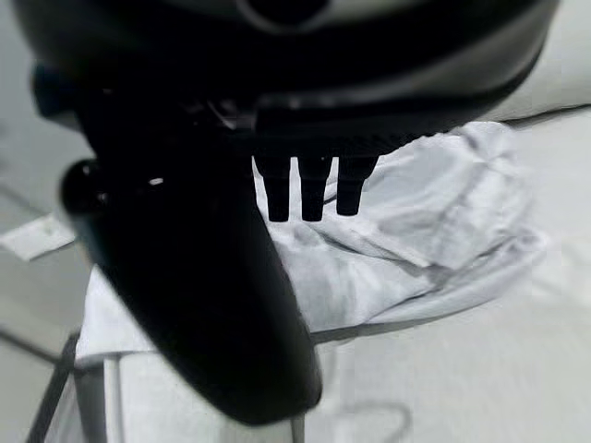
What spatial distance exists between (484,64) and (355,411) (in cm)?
24.5

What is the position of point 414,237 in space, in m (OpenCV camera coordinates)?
(0.120, 0.007, 0.280)

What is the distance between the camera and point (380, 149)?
76mm

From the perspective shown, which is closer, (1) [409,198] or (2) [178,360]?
(2) [178,360]

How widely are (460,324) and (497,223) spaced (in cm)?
10.0

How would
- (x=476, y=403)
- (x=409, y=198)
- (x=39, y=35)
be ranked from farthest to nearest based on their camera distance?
(x=409, y=198)
(x=476, y=403)
(x=39, y=35)

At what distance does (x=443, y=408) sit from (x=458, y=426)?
0.045ft

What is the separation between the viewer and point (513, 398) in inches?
8.00

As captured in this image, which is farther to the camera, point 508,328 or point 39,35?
point 508,328

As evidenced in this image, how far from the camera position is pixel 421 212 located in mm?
284

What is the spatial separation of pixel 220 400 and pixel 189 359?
2.5cm

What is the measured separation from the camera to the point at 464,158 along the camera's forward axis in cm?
28.9

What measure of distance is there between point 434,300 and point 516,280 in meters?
0.078

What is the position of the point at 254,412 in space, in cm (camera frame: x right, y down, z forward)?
(-1.6, 7.0, 10.8)

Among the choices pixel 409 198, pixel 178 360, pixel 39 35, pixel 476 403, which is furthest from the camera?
pixel 409 198

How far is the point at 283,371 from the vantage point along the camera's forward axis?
0.102 m

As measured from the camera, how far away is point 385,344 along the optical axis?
0.250 m

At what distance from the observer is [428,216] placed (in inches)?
11.04

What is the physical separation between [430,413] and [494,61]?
0.784ft

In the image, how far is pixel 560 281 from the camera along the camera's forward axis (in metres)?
0.249

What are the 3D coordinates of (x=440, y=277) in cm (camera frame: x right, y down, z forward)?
(13.7, 4.4, 26.2)

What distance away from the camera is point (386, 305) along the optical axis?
0.260 m

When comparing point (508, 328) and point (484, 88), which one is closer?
point (484, 88)
